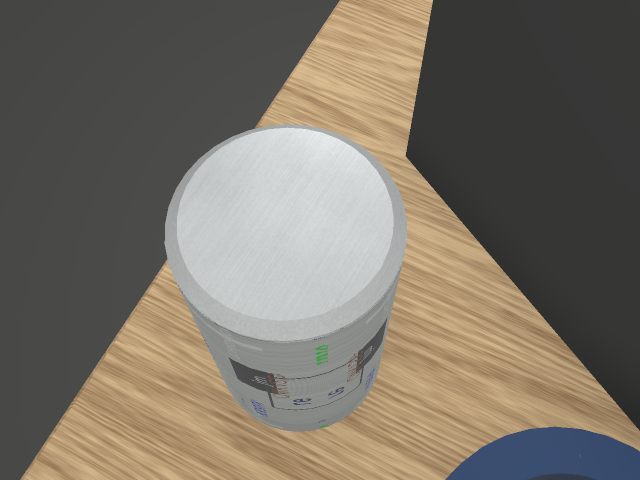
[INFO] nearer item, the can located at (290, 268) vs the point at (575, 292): can located at (290, 268)
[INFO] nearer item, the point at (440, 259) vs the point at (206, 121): point at (440, 259)
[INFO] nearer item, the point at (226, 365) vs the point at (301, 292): point at (301, 292)
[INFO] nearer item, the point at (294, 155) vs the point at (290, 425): point at (294, 155)
